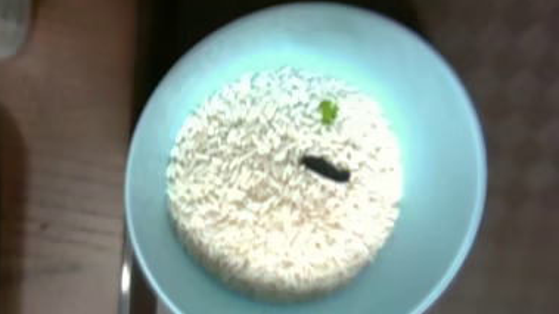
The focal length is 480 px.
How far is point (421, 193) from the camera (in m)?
0.181
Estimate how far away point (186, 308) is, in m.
0.171
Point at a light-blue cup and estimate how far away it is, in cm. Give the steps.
Location: (338, 40)
Edge pixels: (126, 182), (484, 182)
Apparent size = 484 − 126 = 358 px
True size ≈ 11.9 cm
Distance = focal length × true size / apparent size = 480 × 11.9 / 358 = 16.0 cm
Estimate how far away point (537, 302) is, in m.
0.221
